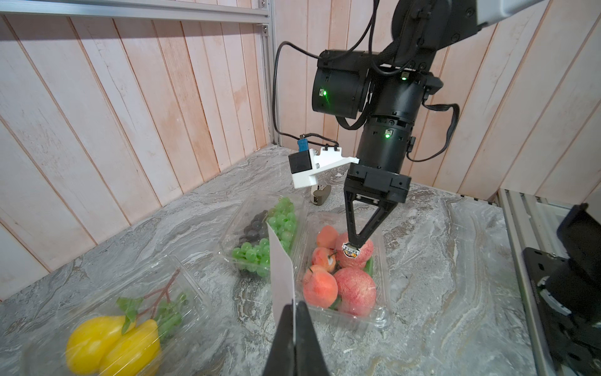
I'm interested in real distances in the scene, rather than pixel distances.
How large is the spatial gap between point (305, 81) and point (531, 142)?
600 mm

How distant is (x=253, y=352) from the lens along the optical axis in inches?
10.96

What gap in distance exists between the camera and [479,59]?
45.9 cm

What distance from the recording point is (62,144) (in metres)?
0.37

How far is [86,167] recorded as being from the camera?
40.6 centimetres

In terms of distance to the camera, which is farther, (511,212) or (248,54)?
(248,54)

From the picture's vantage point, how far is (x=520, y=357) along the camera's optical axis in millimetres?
266

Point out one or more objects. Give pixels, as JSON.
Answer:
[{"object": "sticker sheet", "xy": [281, 270]}]

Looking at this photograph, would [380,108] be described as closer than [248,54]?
Yes

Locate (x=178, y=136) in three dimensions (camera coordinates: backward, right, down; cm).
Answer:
(-54.5, -30.2, -13.6)

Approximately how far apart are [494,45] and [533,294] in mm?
452

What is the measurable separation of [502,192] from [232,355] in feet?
2.23

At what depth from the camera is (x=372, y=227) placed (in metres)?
0.28

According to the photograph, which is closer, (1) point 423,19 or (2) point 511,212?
(1) point 423,19

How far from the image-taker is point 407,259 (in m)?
0.38

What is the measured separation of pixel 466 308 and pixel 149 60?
0.72 m

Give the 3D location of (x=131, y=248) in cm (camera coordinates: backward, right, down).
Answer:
(-42.3, -33.0, 10.6)

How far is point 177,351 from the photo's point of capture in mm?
282
